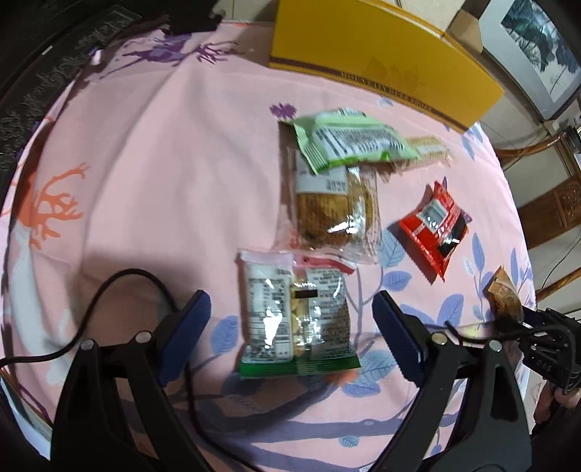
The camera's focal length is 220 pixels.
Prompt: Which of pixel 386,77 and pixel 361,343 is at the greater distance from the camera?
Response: Pixel 386,77

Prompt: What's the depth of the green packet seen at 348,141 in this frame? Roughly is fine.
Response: 15 cm

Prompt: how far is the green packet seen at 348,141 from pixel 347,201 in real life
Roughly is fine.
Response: 5 cm

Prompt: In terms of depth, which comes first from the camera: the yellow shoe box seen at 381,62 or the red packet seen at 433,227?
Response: The red packet

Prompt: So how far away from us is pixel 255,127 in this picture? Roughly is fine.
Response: 18 cm

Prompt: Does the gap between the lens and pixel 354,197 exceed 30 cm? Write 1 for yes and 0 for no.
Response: 0

